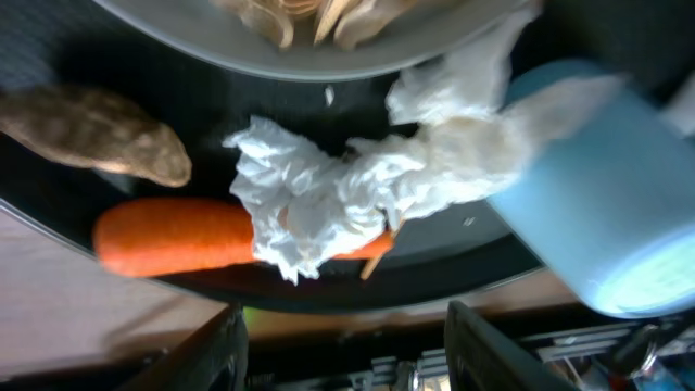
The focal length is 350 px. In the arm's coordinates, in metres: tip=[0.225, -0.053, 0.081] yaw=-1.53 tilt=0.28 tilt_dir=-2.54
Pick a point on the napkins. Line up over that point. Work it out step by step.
Napkins: at (326, 185)
Going straight down, the gripper lands at: (322, 157)
Gap right in the picture ≈ 0.001 m
Gap up in the picture ≈ -0.008 m
Picture right, in the arm's axes = (cos(yaw), sin(yaw)) = (cos(-1.53), sin(-1.53)) = (0.041, -0.999)
Picture up, in the arm's axes = (-sin(yaw), cos(yaw)) = (0.999, 0.041)
Move = gap right × picture right + gap up × picture up = 0.001 × (0.041, -0.999) + (-0.008) × (0.999, 0.041) = (-0.008, -0.001) m
Target = tip + move = (0.225, -0.053) + (-0.008, -0.001) = (0.217, -0.054) m
Length of the move = √((-0.008)² + (-0.001)²) = 0.008 m
Lined up already (within 0.02 m)? 0.008 < 0.02, so yes
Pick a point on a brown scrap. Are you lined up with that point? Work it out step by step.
Brown scrap: at (98, 130)
Going straight down, the gripper lands at: (322, 157)
Gap right in the picture ≈ -0.075 m
Gap up in the picture ≈ 0.028 m
Picture right, in the arm's axes = (cos(yaw), sin(yaw)) = (cos(-1.53), sin(-1.53)) = (0.041, -0.999)
Picture up, in the arm's axes = (-sin(yaw), cos(yaw)) = (0.999, 0.041)
Move = gap right × picture right + gap up × picture up = -0.075 × (0.041, -0.999) + 0.028 × (0.999, 0.041) = (0.025, 0.076) m
Target = tip + move = (0.225, -0.053) + (0.025, 0.076) = (0.250, 0.023) m
Length of the move = √(0.025² + 0.076²) = 0.080 m
Lined up (within 0.02 m)? 0.080 ≥ 0.02, so no
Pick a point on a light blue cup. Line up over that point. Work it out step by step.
Light blue cup: at (596, 206)
Going straight down, the gripper lands at: (322, 157)
Gap right in the picture ≈ 0.094 m
Gap up in the picture ≈ 0.005 m (measured in the arm's xy plane; from this camera angle, the point appears below the landing spot)
Picture right, in the arm's axes = (cos(yaw), sin(yaw)) = (cos(-1.53), sin(-1.53)) = (0.041, -0.999)
Picture up, in the arm's axes = (-sin(yaw), cos(yaw)) = (0.999, 0.041)
Move = gap right × picture right + gap up × picture up = 0.094 × (0.041, -0.999) + 0.005 × (0.999, 0.041) = (0.009, -0.094) m
Target = tip + move = (0.225, -0.053) + (0.009, -0.094) = (0.234, -0.147) m
Length of the move = √(0.009² + (-0.094)²) = 0.094 m
Lined up already (within 0.02 m)? 0.094 ≥ 0.02, so no
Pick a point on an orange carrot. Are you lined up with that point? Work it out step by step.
Orange carrot: at (163, 237)
Going straight down, the gripper lands at: (322, 157)
Gap right in the picture ≈ -0.067 m
Gap up in the picture ≈ -0.016 m
Picture right, in the arm's axes = (cos(yaw), sin(yaw)) = (cos(-1.53), sin(-1.53)) = (0.041, -0.999)
Picture up, in the arm's axes = (-sin(yaw), cos(yaw)) = (0.999, 0.041)
Move = gap right × picture right + gap up × picture up = -0.067 × (0.041, -0.999) + (-0.016) × (0.999, 0.041) = (-0.019, 0.066) m
Target = tip + move = (0.225, -0.053) + (-0.019, 0.066) = (0.206, 0.013) m
Length of the move = √((-0.019)² + 0.066²) = 0.069 m
Lined up (within 0.02 m)? 0.069 ≥ 0.02, so no
